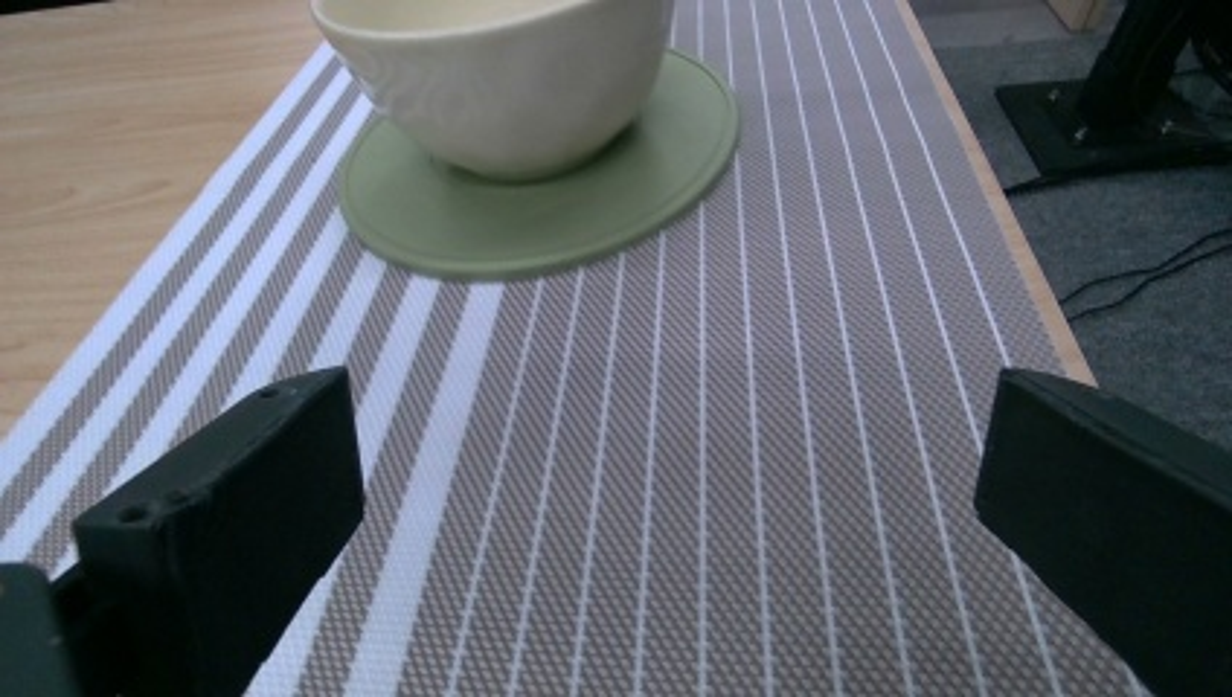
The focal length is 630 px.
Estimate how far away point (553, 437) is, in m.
0.164
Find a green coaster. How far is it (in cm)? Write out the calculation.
Location: (460, 225)
Opposite edges: (350, 223), (735, 133)
Size in the image = sqrt((735 - 350)^2 + (223 - 133)^2) = 395 px
Physical size ≈ 14.5 cm
Distance from the camera = focal length * physical size / size in the image = 630 * 14.5 / 395 = 23.1 cm
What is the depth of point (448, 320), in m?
0.198
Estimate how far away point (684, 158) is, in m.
0.226
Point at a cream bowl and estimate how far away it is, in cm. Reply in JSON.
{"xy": [509, 79], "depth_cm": 17.7}
